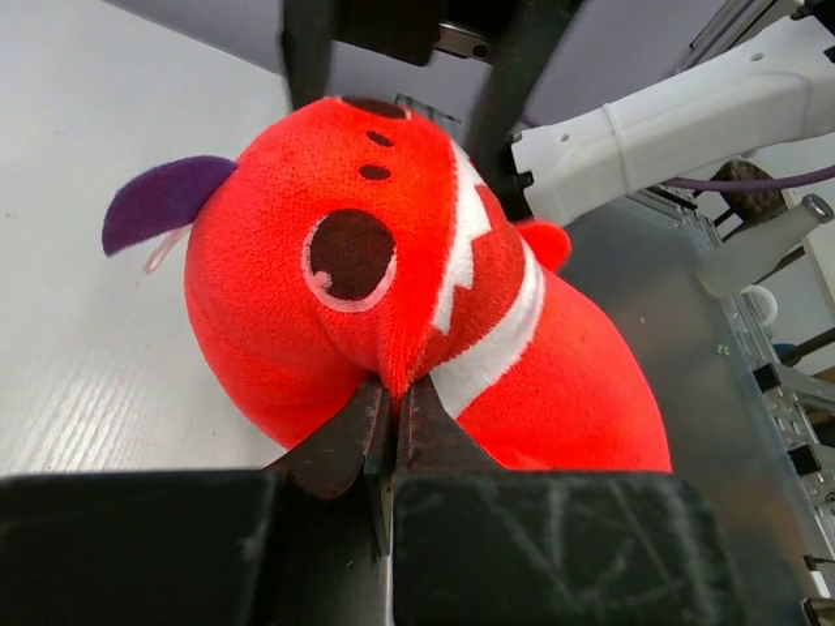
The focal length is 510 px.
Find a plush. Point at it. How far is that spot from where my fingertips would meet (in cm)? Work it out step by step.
Where the fingertips would meet: pixel (401, 376), depth: about 14.9 cm
Plush: pixel (355, 251), depth: about 12.3 cm
Ahead = object depth - fingertip depth = 12.3 - 14.9 = -2.6 cm
Right of the fingertips: about -1.0 cm
Down from the fingertips: about -3.3 cm
Distance = sqrt(ahead^2 + right^2 + down^2) = sqrt((-2.6)^2 + (-1.0)^2 + (-3.3)^2) = 4.3 cm
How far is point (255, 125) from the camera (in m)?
0.493
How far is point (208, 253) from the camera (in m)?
0.132
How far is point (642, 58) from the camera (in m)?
0.604
